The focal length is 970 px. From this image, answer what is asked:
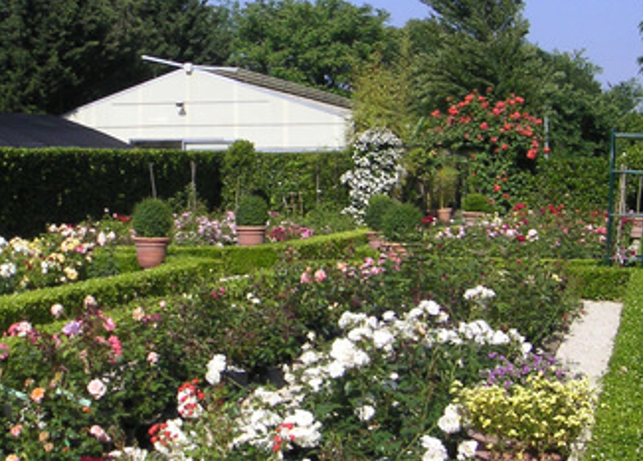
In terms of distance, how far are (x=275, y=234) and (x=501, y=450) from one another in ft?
40.3

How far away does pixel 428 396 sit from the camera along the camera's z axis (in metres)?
4.91

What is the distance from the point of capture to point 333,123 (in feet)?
87.5

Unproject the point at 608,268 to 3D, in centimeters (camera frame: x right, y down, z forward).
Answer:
(380, 49, 1352)

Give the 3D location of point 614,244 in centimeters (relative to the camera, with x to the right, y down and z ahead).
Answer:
(419, 19, 1457)

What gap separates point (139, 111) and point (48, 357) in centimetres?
2445

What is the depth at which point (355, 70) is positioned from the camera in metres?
24.7

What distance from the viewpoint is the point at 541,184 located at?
74.6 ft

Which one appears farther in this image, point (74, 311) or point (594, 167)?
point (594, 167)

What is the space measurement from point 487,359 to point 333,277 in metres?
2.36

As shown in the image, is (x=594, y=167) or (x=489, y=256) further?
(x=594, y=167)

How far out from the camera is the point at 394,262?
8.78 m

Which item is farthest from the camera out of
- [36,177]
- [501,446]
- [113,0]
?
[113,0]

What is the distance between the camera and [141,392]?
5.41 meters

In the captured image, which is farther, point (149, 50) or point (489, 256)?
point (149, 50)

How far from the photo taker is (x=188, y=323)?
673cm

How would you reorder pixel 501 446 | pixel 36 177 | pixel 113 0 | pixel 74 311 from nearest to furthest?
pixel 501 446, pixel 74 311, pixel 36 177, pixel 113 0

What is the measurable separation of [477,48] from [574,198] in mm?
6899

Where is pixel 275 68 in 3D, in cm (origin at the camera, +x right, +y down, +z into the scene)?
(-229, -817, 4864)

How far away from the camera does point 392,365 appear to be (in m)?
5.34

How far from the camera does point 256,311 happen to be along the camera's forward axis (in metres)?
7.50

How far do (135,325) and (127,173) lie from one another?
14.8 meters

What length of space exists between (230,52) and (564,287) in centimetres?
3726
